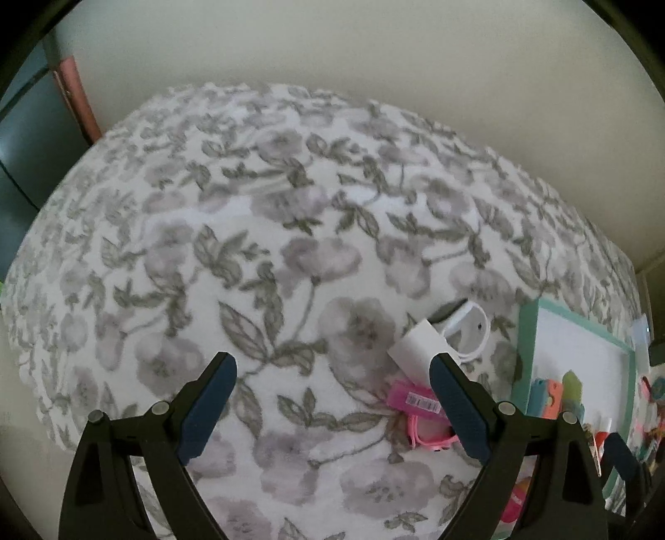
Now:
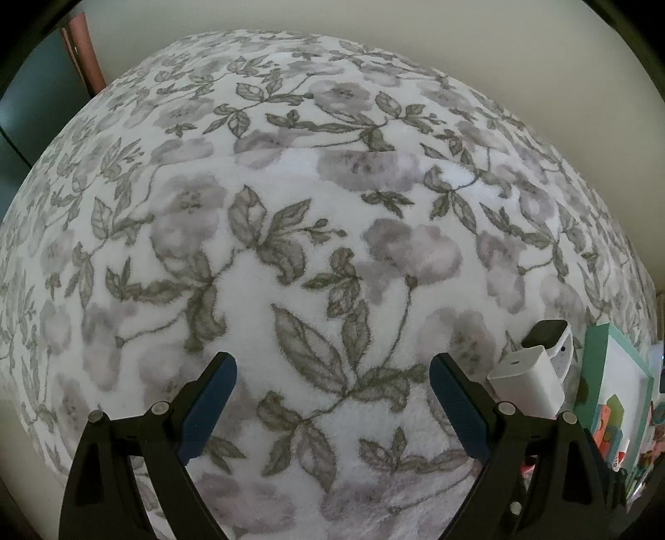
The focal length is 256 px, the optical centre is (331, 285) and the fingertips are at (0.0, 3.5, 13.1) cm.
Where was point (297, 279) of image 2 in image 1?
[236, 285]
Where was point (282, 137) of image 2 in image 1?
[230, 186]
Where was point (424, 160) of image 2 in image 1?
[332, 188]
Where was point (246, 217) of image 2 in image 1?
[204, 247]
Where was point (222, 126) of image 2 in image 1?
[191, 180]
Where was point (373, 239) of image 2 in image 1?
[288, 254]
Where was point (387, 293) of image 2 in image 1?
[296, 290]
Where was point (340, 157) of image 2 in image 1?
[265, 198]
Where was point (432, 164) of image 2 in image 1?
[338, 191]
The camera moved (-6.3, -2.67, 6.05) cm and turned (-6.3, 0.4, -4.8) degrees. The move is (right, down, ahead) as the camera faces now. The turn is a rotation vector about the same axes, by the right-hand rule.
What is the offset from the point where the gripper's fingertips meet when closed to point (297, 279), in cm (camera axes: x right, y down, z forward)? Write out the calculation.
Same point in image 1: (236, 285)
Lens distortion: too large to triangulate
Depth by eye ≈ 14.7 cm
Right of the camera = (x - centre x) × depth / focal length = (297 - 331) × 14.7 / 256 = -2.0 cm
Down from the camera = (y - centre y) × depth / focal length = (279 - 285) × 14.7 / 256 = -0.3 cm
From the fingertips = (right, down, depth) - fingertips = (-2.0, -0.3, 14.7) - (0.0, 3.5, 13.1) = (-2.0, -3.8, 1.6) cm
Between the fingers? no
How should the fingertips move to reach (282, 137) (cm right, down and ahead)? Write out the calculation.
Same point in image 1: (230, 186)
Lens distortion: too large to triangulate
Depth by eye ≈ 18.2 cm
Right of the camera ≈ -4.0 cm
Down from the camera ≈ -12.2 cm
From the fingertips = (right, down, depth) - fingertips = (-4.0, -12.2, 18.2) - (0.0, 3.5, 13.1) = (-4.0, -15.7, 5.1) cm
Between the fingers? no
